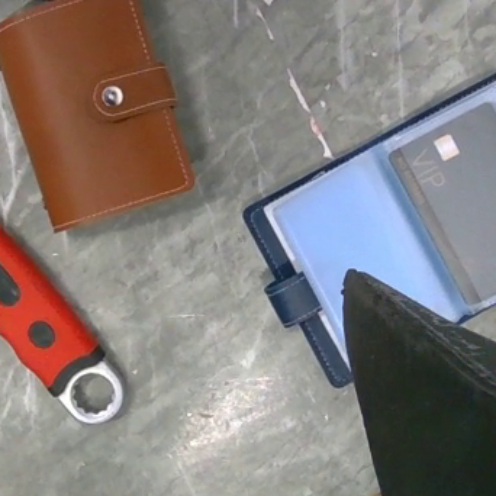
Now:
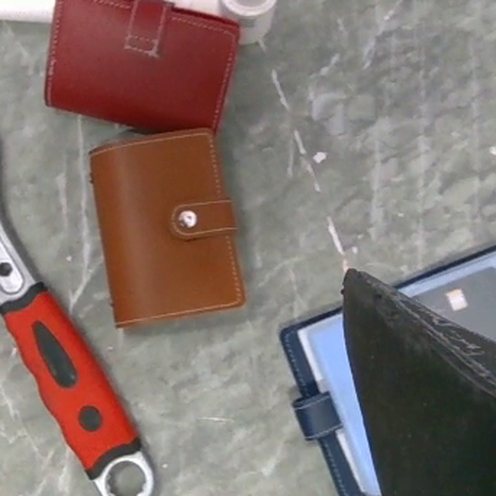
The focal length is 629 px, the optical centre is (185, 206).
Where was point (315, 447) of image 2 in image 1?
[297, 332]
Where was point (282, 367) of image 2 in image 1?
[250, 250]
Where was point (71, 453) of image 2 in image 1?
[30, 372]
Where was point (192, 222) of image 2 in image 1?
[118, 99]
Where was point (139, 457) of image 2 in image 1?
[104, 367]
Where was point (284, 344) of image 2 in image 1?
[250, 224]
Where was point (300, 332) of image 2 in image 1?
[267, 209]
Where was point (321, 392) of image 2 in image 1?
[296, 273]
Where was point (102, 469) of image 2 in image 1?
[64, 384]
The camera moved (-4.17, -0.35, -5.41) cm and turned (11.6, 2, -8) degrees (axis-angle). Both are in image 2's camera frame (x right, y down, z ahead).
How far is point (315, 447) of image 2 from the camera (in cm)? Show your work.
Match in image 1: (297, 332)
Lens distortion: small
With the camera's turn undone = (297, 332) rotated by (-11.6, -2, 8) degrees = (252, 485)
Parallax in x = 252 - 315 = -63 px
Pixels from centre = 252 - 185 = 67 px
Depth = (focal length * move right - pixels from centre * move ahead) / parallax = (629 * (-4.17) - 67 * (-5.41)) / (-63) = (-2622.93 - (-362.47)) / (-63) = -2260.46 / (-63) = 35.9 cm
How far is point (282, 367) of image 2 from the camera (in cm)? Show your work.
Match in image 1: (250, 250)
Lens distortion: small
With the camera's turn undone = (250, 250) rotated by (-11.6, -2, 8) degrees = (214, 388)
Parallax in x = 214 - 282 = -68 px
Pixels from centre = 214 - 185 = 29 px
Depth = (focal length * move right - pixels from centre * move ahead) / parallax = (629 * (-4.17) - 29 * (-5.41)) / (-68) = (-2622.93 - (-156.89)) / (-68) = -2466.04 / (-68) = 36.3 cm
